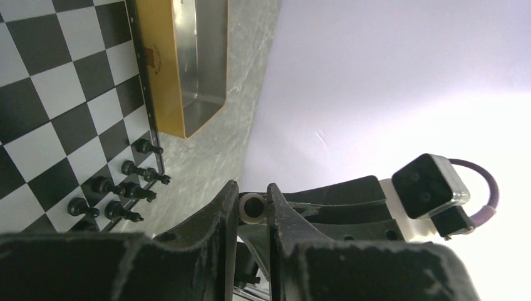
Input: Ignoring left-right and up-down, how far ahead of the fingers along the gripper's pointing direction is the board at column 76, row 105? Report lengths in cm. Round it.
Output: about 8 cm
Input: To get my fingers lined up with the board, which way and how far do I move sideways? Report lengths in cm. Round it.
Output: left 14 cm
